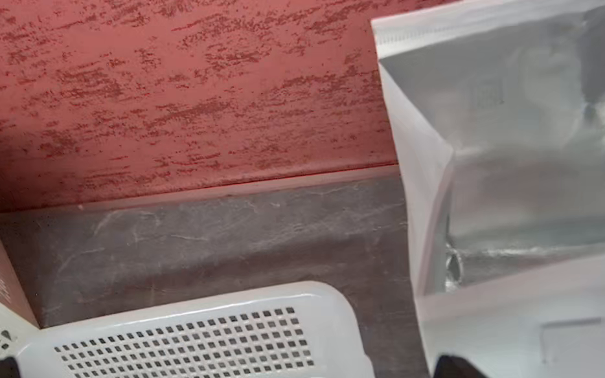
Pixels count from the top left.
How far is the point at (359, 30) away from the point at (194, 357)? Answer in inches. 13.6 in
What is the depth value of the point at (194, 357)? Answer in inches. 17.1 in
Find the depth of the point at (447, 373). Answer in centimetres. 10.3 cm
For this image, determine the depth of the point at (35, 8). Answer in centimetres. 41.4 cm
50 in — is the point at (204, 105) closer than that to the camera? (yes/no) yes
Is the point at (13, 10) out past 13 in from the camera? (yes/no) yes
